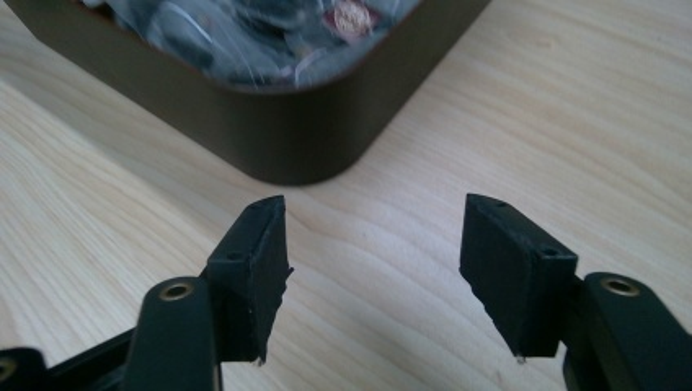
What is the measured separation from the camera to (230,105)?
12.9cm

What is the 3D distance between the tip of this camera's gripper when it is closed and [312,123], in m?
0.046

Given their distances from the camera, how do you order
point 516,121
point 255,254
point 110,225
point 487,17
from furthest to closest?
point 487,17, point 516,121, point 110,225, point 255,254

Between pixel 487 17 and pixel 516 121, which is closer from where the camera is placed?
pixel 516 121

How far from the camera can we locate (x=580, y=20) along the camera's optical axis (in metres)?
0.241

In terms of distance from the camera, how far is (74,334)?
0.458 feet

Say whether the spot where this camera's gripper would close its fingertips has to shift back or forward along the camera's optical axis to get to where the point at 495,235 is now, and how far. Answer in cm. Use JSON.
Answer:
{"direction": "back", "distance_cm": 3.1}

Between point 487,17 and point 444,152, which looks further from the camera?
point 487,17

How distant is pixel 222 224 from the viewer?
0.164m

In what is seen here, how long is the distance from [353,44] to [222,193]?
0.091 meters

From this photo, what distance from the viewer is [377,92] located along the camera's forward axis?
0.154m

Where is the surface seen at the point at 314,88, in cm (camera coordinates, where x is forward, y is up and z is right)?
(12.1, 3.6, -1.1)

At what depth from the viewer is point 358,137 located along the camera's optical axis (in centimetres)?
16.3

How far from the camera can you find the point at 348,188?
0.571ft

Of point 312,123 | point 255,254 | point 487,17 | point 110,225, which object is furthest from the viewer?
point 487,17

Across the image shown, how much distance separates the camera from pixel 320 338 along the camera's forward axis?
14.0cm

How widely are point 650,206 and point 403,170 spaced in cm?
12.1

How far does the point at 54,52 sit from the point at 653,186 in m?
0.351

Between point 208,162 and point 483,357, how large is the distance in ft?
0.505

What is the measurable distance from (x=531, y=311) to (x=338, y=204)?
108 mm

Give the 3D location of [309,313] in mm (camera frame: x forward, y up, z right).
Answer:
(145, -48, -15)

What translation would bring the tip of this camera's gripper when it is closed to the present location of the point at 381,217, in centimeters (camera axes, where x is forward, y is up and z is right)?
(5.4, -0.4, 0.8)

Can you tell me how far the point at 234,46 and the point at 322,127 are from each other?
5.0 cm

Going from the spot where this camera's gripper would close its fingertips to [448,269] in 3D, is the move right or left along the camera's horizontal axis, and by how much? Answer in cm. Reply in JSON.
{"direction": "right", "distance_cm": 3.6}

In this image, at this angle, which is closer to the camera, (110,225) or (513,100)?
(110,225)

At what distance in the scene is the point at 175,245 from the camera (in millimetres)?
159

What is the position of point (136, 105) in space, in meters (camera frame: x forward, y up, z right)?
(0.200, 0.051, -0.119)
